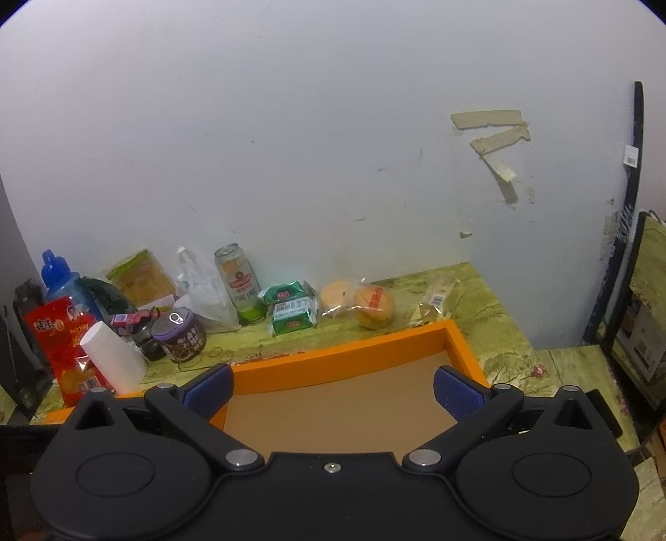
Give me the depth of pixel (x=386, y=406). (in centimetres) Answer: Looks like 40.2 centimetres.
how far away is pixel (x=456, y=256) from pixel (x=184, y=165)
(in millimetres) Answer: roughly 610 millimetres
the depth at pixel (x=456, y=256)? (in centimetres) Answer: Close to 65.3 centimetres.
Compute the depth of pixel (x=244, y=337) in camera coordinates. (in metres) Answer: 0.626 metres from the camera.
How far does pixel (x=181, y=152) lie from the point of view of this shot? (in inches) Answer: I'd say 20.7 inches.
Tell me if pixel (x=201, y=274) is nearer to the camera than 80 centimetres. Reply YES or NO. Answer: YES.
